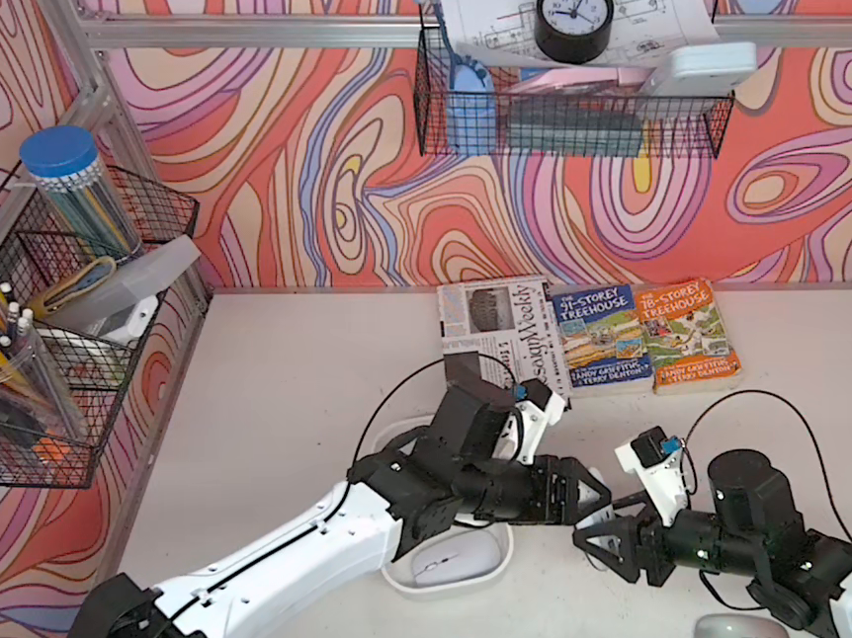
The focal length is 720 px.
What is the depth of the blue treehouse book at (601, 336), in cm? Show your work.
Physical span ~ 12.5 cm
Endpoints: (562, 345), (640, 328)
Apparent span = sqrt((640 - 562)**2 + (345 - 328)**2) = 80 px
Depth = focal length * physical span / apparent span = 720 * 12.5 / 80 = 112.5 cm
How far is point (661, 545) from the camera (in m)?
0.717
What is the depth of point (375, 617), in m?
0.885
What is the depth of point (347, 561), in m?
0.532
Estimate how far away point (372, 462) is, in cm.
61.0
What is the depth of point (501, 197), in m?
1.132
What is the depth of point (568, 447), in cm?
103.5
